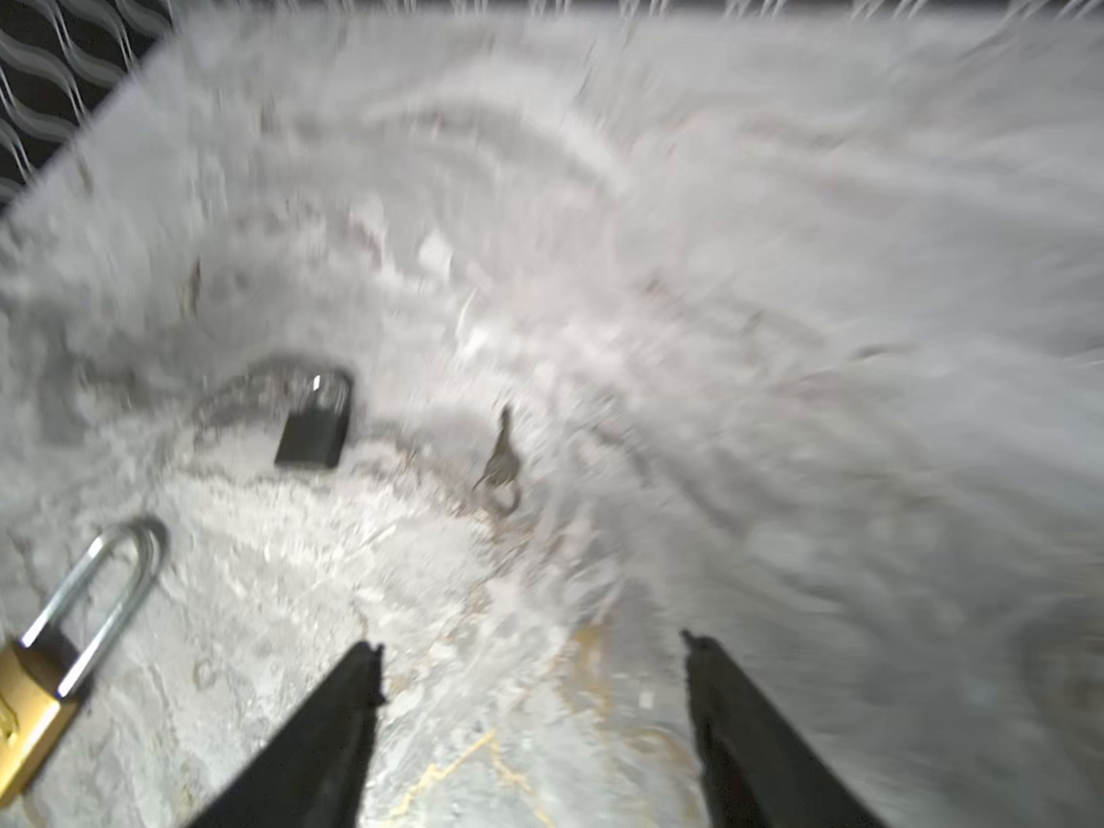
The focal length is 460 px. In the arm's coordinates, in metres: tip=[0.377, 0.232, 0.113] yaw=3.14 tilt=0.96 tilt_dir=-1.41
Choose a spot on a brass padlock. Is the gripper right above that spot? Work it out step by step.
Brass padlock: pixel (10, 720)
Where the gripper would land: (586, 660)
Gap right in the picture ≈ -0.266 m
Gap up in the picture ≈ -0.020 m
Picture right, in the arm's axes = (cos(yaw), sin(yaw)) = (cos(3.14), sin(3.14)) = (-1.000, 0.002)
Picture up, in the arm's axes = (-sin(yaw), cos(yaw)) = (-0.002, -1.000)
Move = gap right * picture right + gap up * picture up = -0.266 * (-1.000, 0.002) + (-0.020) * (-0.002, -1.000) = (0.266, 0.019) m
Target = tip + move = (0.377, 0.232) + (0.266, 0.019) = (0.643, 0.251) m
Length of the move = sqrt(0.266^2 + 0.019^2) = 0.267 m
Lined up (within 0.02 m)? 0.267 >= 0.02, so no
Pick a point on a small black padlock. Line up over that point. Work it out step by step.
Small black padlock: pixel (318, 424)
Where the gripper would land: (586, 660)
Gap right in the picture ≈ -0.133 m
Gap up in the picture ≈ 0.105 m
Picture right, in the arm's axes = (cos(yaw), sin(yaw)) = (cos(3.14), sin(3.14)) = (-1.000, 0.002)
Picture up, in the arm's axes = (-sin(yaw), cos(yaw)) = (-0.002, -1.000)
Move = gap right * picture right + gap up * picture up = -0.133 * (-1.000, 0.002) + 0.105 * (-0.002, -1.000) = (0.133, -0.105) m
Target = tip + move = (0.377, 0.232) + (0.133, -0.105) = (0.510, 0.127) m
Length of the move = sqrt(0.133^2 + (-0.105)^2) = 0.169 m
Already lined up (within 0.02 m)? 0.169 >= 0.02, so no
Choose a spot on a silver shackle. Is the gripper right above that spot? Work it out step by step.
Silver shackle: pixel (134, 530)
Where the gripper would land: (586, 660)
Gap right in the picture ≈ -0.245 m
Gap up in the picture ≈ 0.062 m
Picture right, in the arm's axes = (cos(yaw), sin(yaw)) = (cos(3.14), sin(3.14)) = (-1.000, 0.002)
Picture up, in the arm's axes = (-sin(yaw), cos(yaw)) = (-0.002, -1.000)
Move = gap right * picture right + gap up * picture up = -0.245 * (-1.000, 0.002) + 0.062 * (-0.002, -1.000) = (0.245, -0.062) m
Target = tip + move = (0.377, 0.232) + (0.245, -0.062) = (0.622, 0.170) m
Length of the move = sqrt(0.245^2 + (-0.062)^2) = 0.253 m
Lined up (within 0.02 m)? 0.253 >= 0.02, so no
